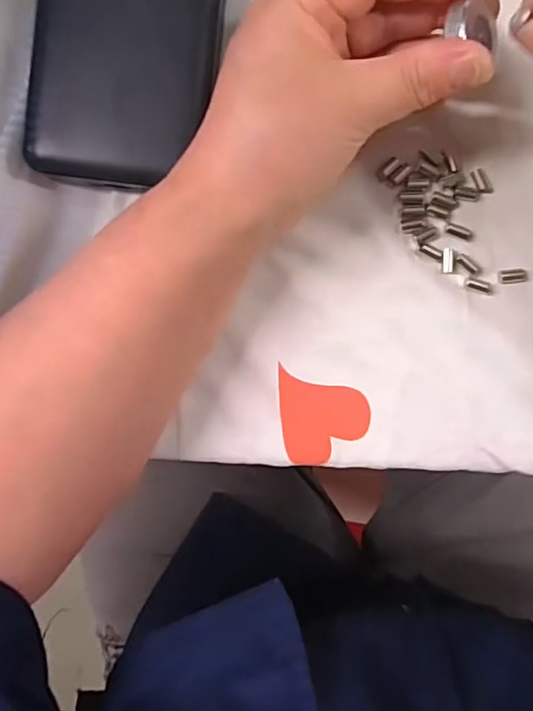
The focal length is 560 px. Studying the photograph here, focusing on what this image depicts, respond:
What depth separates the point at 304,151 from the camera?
191mm

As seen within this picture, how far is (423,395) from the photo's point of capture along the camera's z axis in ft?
0.84

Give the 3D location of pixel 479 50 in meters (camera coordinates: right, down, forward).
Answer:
(0.071, -0.102, 0.173)

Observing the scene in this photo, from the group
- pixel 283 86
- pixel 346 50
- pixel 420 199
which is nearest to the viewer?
pixel 283 86

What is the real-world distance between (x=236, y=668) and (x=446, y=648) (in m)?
0.10

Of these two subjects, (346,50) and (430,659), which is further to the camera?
(430,659)

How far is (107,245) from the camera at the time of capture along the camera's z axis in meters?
0.21

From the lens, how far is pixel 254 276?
25.5 centimetres

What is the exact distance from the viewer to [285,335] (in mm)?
258

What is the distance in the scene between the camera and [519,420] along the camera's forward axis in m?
0.26

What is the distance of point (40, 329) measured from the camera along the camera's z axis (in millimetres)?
206

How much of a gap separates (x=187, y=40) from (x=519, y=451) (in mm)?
234

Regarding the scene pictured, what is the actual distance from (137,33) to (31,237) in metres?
0.10

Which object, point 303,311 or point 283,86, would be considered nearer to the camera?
point 283,86

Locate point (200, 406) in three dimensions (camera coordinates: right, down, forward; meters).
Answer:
(-0.029, 0.022, 0.265)

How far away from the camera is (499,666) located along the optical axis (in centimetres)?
24.6

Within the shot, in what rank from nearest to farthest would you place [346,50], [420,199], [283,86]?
[283,86] → [346,50] → [420,199]

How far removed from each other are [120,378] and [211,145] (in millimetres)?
89

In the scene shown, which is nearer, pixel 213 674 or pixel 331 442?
pixel 213 674

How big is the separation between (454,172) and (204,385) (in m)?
0.15

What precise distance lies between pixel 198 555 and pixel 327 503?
139 millimetres

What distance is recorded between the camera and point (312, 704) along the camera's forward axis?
0.20 meters

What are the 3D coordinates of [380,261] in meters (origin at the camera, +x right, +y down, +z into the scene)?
(0.053, -0.044, 0.251)
